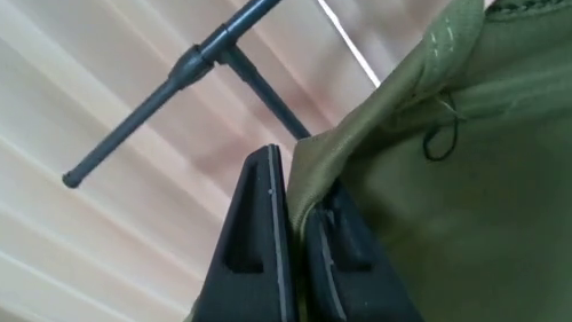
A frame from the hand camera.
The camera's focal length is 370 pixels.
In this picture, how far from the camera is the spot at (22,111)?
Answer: The depth of the spot at (22,111) is 0.679 metres.
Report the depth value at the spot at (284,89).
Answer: The z-distance from the camera to the spot at (284,89) is 0.729 metres.
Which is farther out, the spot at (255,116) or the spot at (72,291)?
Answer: Of the two, the spot at (255,116) and the spot at (72,291), the farther is the spot at (72,291).
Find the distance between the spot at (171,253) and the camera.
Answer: The spot at (171,253) is at a depth of 0.957 metres.
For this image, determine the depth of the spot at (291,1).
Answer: The camera's distance to the spot at (291,1) comes out to 0.614 metres.
